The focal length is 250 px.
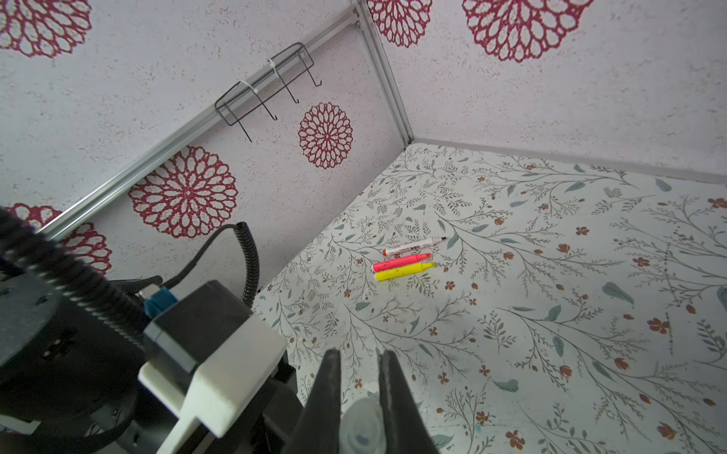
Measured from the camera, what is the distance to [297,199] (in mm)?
738

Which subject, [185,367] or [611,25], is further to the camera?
[611,25]

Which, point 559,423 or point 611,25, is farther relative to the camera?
point 611,25

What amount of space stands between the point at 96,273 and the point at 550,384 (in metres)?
0.41

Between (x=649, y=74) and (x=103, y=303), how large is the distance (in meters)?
0.62

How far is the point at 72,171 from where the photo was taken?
477mm

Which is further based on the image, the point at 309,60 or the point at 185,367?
the point at 309,60

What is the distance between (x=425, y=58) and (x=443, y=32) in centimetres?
7.9

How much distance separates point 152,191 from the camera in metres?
0.55

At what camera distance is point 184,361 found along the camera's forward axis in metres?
0.09

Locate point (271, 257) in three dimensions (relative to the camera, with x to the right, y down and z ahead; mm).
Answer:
(-264, 101, 749)

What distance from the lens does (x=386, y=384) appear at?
69 millimetres

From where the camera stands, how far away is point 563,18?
395 mm

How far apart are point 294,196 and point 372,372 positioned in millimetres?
486

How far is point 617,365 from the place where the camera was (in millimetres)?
281

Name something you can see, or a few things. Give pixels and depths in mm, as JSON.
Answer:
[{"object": "yellow pen", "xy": [405, 271], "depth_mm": 486}]

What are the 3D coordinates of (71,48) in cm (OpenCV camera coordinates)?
(-49.4, -27.5, 43.2)

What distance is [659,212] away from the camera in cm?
35.9
